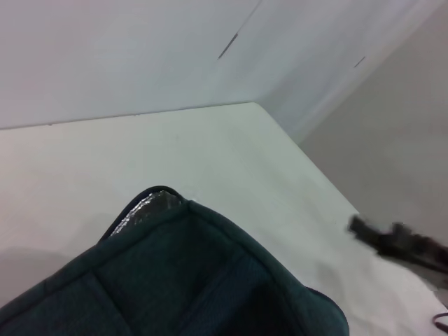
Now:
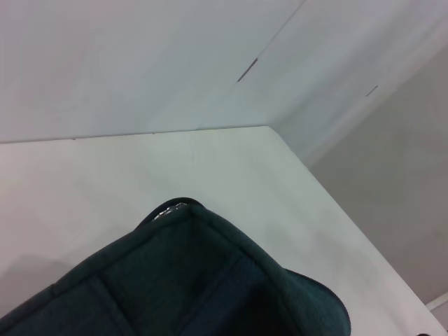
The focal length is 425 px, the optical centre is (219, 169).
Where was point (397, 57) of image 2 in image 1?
[382, 26]
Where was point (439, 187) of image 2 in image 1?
[428, 156]
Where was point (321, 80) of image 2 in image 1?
[305, 53]
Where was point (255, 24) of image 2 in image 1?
out of view
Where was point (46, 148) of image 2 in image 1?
[23, 136]
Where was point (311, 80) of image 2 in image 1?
[295, 53]
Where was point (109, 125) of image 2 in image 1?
[88, 109]
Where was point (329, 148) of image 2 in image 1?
[318, 122]
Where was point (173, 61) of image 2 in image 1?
[150, 40]
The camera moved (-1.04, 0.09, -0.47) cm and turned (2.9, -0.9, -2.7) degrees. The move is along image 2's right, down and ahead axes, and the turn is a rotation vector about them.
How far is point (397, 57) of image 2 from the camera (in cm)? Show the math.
Same point in image 1: (382, 26)
Lens distortion: small
With the camera's turn undone = (382, 26) rotated by (-2.9, 0.9, 2.7) degrees = (393, 57)
Parallax in x = 393 - 397 = -4 px, too small to triangulate
Estimated depth ≈ 104.0 cm
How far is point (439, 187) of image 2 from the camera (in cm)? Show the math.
Same point in image 1: (428, 156)
Lens distortion: small
With the camera's turn undone = (428, 156) rotated by (-2.9, 0.9, 2.7) degrees = (436, 188)
Parallax in x = 436 - 439 = -3 px, too small to triangulate
Estimated depth ≈ 138.1 cm
